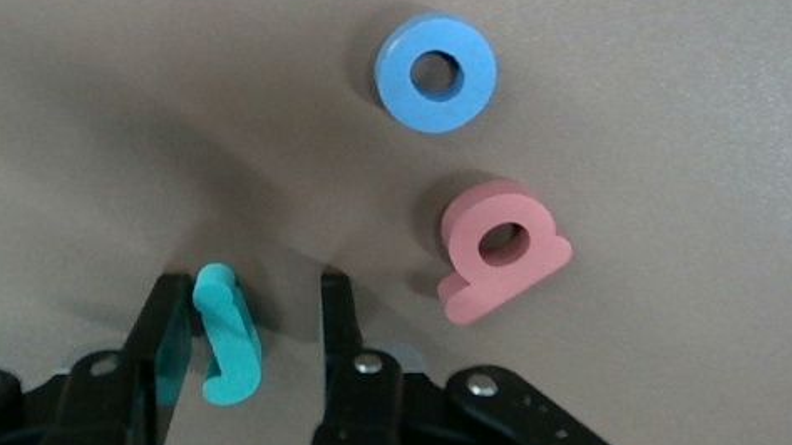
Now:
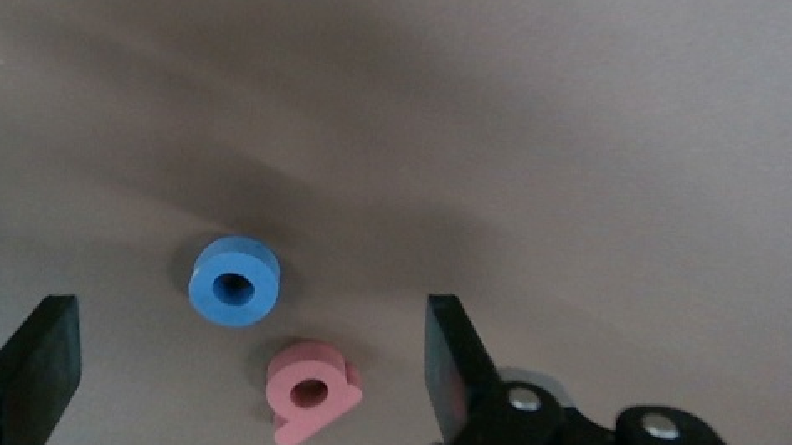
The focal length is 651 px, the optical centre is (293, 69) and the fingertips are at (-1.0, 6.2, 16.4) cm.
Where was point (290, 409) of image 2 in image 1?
[476, 265]
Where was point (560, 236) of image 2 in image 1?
out of view
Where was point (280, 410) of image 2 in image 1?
[462, 268]
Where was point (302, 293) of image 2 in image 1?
[506, 110]
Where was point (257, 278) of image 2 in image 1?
[472, 61]
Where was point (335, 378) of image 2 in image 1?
[542, 225]
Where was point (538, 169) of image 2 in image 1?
out of view
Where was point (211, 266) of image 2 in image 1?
[414, 37]
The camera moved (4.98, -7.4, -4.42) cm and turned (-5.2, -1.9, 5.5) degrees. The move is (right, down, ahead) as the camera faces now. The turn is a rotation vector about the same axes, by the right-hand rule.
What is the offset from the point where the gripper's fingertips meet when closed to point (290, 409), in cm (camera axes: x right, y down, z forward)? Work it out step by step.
Same point in image 1: (476, 265)
Lens distortion: small
Corrected for the turn = (476, 265) rotated by (5.2, 1.9, -5.5) degrees = (510, 185)
Shift in y = 185 - 409 = -224 px
Pixels from centre = 185 - 69 = 116 px
Depth = (focal length * move down - pixels from centre * move ahead) / shift = (651 * (-7.4) - 116 * (-4.42)) / (-224) = (-4817.4 - (-512.72)) / (-224) = -4304.68 / (-224) = 19.2 cm
Right of the camera = (x - centre x) * depth / focal length = (290 - 293) * 19.2 / 651 = -0.1 cm
Down from the camera = (y - centre y) * depth / focal length = (409 - 69) * 19.2 / 651 = 10.0 cm
Offset = (right, down, depth) - fingertips = (-0.1, 10.0, 19.2) - (-1.0, 6.2, 16.4) = (0.9, 3.8, 2.8) cm
Between the fingers? no
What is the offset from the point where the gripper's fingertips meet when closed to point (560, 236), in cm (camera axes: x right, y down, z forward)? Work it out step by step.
Same point in image 1: out of view, so can't triangulate
Depth by eye ~ 18.1 cm
Right of the camera = (x - centre x) * depth / focal length = (560 - 293) * 18.1 / 651 = 7.4 cm
Down from the camera = (y - centre y) * depth / focal length = (236 - 69) * 18.1 / 651 = 4.6 cm
Offset = (right, down, depth) - fingertips = (7.4, 4.6, 18.1) - (-1.0, 6.2, 16.4) = (8.4, -1.6, 1.7) cm
Between the fingers? no
